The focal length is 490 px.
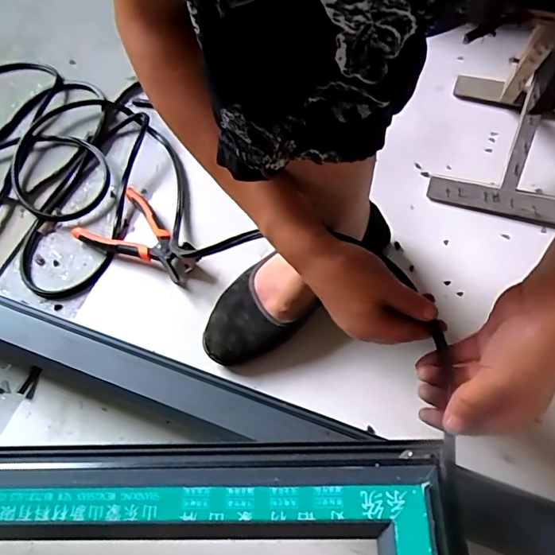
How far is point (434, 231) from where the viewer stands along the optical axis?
62.8 cm

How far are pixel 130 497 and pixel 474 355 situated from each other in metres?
0.28

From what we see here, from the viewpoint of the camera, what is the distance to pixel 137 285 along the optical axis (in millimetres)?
665

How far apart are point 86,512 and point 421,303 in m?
0.29

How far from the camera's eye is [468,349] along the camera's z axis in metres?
0.41

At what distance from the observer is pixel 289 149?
0.32 meters

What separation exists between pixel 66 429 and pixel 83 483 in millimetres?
199

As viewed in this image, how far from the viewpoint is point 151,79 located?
37.3cm

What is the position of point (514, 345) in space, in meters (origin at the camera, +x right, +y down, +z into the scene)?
(0.161, 0.046, 0.333)

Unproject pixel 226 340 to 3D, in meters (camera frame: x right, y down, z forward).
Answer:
(-0.055, 0.068, 0.524)

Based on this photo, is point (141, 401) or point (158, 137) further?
point (158, 137)

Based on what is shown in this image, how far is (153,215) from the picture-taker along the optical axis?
2.097ft

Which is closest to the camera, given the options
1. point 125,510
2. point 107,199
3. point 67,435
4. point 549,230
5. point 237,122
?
point 237,122

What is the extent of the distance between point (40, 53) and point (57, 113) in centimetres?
15.2

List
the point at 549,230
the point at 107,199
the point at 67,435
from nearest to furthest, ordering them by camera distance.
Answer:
1. the point at 67,435
2. the point at 549,230
3. the point at 107,199

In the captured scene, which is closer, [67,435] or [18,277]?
[67,435]

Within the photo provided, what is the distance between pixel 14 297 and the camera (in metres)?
0.60

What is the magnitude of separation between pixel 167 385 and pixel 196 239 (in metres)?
0.19

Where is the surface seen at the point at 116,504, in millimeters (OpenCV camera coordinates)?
(-106, 150, 322)

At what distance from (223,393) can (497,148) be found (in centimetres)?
50.9

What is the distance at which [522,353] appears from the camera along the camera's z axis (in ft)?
1.08

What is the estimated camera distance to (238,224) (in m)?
0.67

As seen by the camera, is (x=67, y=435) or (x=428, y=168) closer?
(x=67, y=435)
